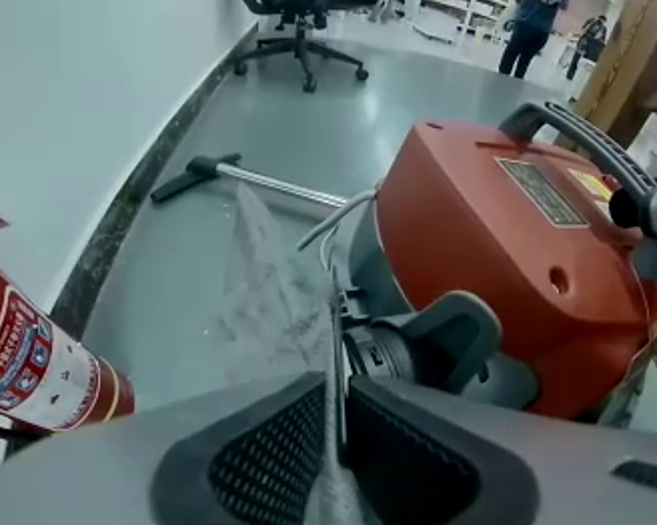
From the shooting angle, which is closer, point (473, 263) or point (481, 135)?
point (473, 263)

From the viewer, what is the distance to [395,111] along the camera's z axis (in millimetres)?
1219

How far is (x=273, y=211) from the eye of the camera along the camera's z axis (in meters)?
0.693

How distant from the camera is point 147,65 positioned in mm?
574

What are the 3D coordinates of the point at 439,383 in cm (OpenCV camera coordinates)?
(4.7, 5.2, 12.1)

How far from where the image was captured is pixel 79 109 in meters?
0.394

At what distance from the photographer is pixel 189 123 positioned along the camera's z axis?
2.908ft

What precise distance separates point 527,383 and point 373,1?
1.495 metres

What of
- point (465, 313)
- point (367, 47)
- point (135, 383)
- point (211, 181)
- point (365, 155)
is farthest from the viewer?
point (367, 47)

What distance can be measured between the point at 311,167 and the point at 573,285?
32.63 inches

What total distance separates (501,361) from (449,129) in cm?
13.8

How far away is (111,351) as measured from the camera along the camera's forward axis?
45.4 cm

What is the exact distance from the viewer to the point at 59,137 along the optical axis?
363 mm

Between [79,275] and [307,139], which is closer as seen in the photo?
[79,275]

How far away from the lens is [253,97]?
1119 millimetres

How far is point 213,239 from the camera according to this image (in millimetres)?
627

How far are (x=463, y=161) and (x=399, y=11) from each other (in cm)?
563.0

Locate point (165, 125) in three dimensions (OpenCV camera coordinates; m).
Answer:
(-0.452, -0.370, 0.722)

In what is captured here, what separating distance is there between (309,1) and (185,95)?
2.164ft

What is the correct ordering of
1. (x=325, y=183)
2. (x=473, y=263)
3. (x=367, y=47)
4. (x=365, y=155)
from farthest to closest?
1. (x=367, y=47)
2. (x=365, y=155)
3. (x=325, y=183)
4. (x=473, y=263)

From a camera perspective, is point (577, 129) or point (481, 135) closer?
point (577, 129)

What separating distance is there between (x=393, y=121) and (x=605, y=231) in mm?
1161

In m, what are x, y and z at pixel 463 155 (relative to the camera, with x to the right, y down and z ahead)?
(0.075, -0.059, 0.152)
